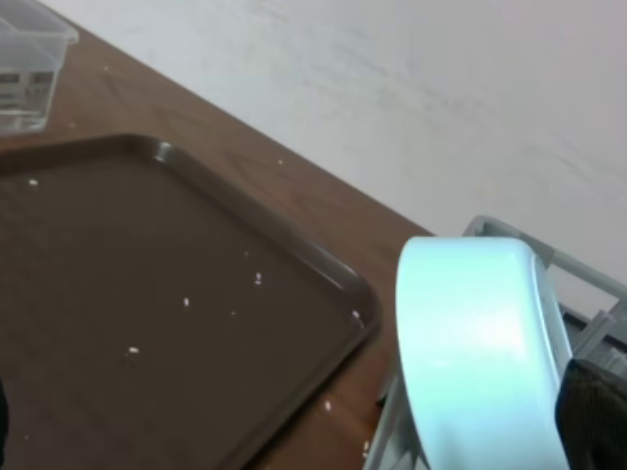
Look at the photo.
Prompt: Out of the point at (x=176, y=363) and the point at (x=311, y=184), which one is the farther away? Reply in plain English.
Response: I think the point at (x=311, y=184).

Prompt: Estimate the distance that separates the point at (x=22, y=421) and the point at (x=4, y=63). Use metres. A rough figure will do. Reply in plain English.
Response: They're about 0.29m apart.

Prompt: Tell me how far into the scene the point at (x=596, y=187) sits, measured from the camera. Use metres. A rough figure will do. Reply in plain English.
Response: 0.55m or so.

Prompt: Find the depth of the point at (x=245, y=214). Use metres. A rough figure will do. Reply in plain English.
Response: Around 0.49m.

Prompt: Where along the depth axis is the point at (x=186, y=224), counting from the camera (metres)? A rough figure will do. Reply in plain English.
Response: The depth is 0.44m.

